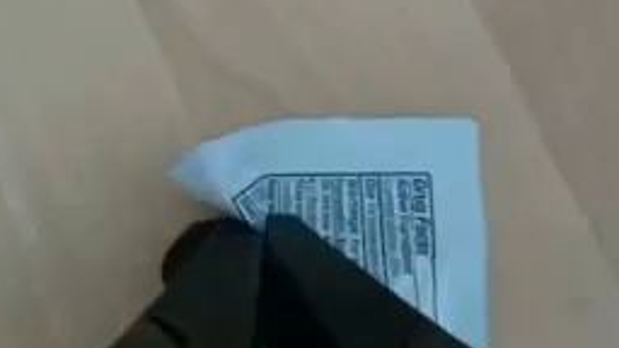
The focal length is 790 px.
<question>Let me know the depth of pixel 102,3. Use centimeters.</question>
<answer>Around 9.5 centimeters.</answer>
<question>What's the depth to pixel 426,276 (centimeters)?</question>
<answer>11.4 centimeters.</answer>
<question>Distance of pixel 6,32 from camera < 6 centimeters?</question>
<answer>no</answer>
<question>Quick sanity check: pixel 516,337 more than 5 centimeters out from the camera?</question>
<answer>yes</answer>
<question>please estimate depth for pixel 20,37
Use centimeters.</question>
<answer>Estimated at 9.2 centimeters.</answer>
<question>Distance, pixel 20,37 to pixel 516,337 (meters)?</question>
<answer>About 0.082 meters, straight-line.</answer>
